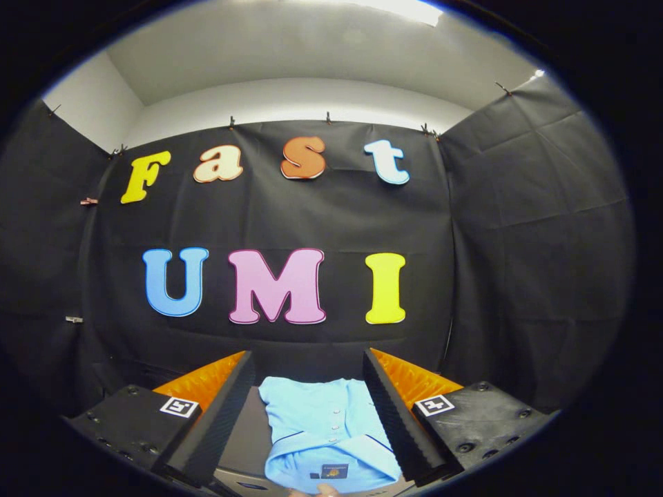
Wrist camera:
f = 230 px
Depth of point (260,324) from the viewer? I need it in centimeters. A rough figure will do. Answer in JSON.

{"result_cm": 73}

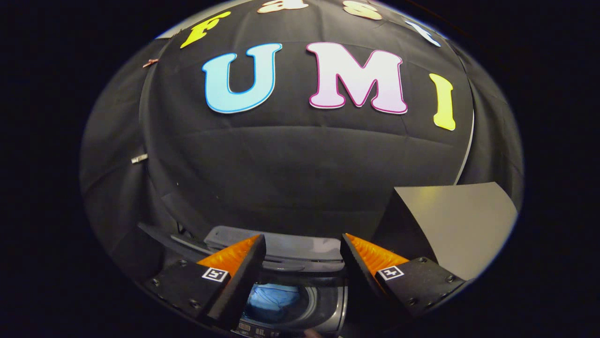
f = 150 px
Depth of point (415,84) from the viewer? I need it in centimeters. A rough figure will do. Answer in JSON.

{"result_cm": 27}

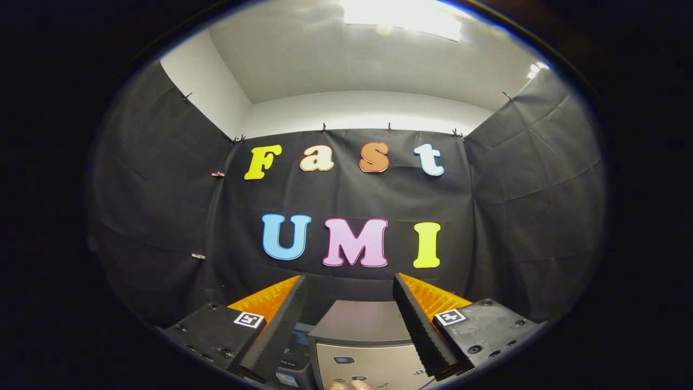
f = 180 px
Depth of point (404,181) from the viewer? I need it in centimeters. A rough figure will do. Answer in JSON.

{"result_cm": 109}

